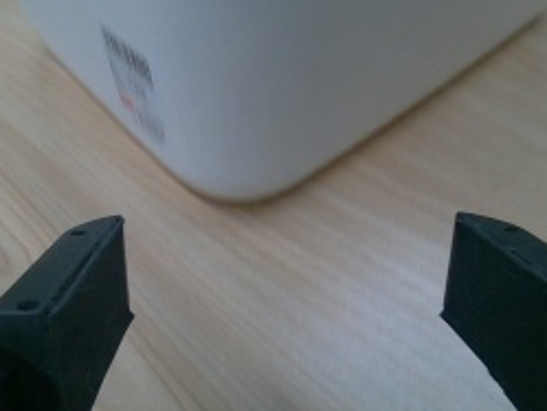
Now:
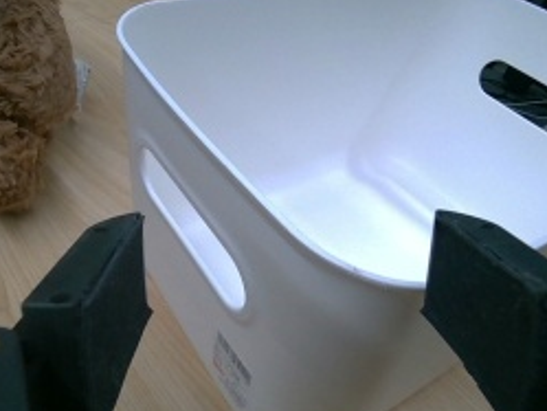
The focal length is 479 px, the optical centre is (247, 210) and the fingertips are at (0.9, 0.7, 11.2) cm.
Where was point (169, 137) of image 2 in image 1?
out of view
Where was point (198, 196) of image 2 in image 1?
out of view
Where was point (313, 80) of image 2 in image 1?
out of view
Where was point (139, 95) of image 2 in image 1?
out of view
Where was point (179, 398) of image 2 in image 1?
[100, 174]
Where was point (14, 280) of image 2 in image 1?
out of view
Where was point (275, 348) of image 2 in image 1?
out of view
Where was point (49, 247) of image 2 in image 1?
out of view
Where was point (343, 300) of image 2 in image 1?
out of view
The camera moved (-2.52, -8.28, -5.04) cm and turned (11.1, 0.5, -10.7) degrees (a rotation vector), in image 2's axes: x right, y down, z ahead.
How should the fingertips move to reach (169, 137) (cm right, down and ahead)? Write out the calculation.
Same point in image 1: out of view, so can't triangulate
Estimated depth ≈ 19.4 cm
Right of the camera = (x - centre x) · depth / focal length = (169 - 247) · 19.4 / 479 = -3.2 cm
Down from the camera = (y - centre y) · depth / focal length = (137 - 210) · 19.4 / 479 = -3.0 cm
Offset = (right, down, depth) - fingertips = (-3.2, -3.0, 19.4) - (0.9, 0.7, 11.2) = (-4.1, -3.7, 8.2) cm
Would the fingertips close on that exact spot? no
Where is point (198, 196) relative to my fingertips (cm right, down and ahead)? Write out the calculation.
Same point in image 1: out of view, so can't triangulate
Estimated depth ≈ 18.7 cm
Right of the camera = (x - centre x) · depth / focal length = (198 - 247) · 18.7 / 479 = -1.9 cm
Down from the camera = (y - centre y) · depth / focal length = (196 - 210) · 18.7 / 479 = -0.5 cm
Offset = (right, down, depth) - fingertips = (-1.9, -0.5, 18.7) - (0.9, 0.7, 11.2) = (-2.8, -1.2, 7.5) cm
Would the fingertips close on that exact spot? no
